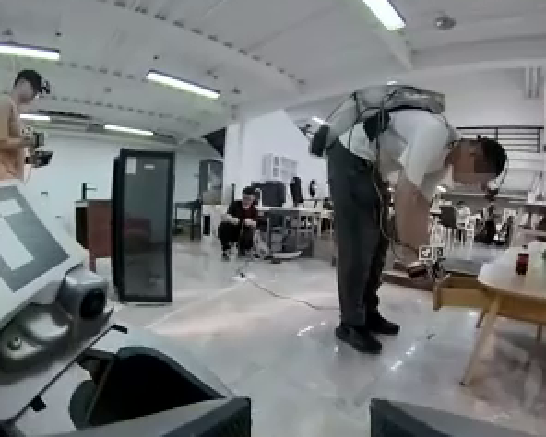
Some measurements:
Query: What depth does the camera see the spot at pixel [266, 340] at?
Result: 1.43 m
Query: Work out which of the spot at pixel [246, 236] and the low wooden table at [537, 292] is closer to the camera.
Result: The low wooden table at [537, 292]
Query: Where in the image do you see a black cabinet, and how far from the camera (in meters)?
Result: [144, 225], 1.96 m
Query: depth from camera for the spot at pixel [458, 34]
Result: 2.62 m
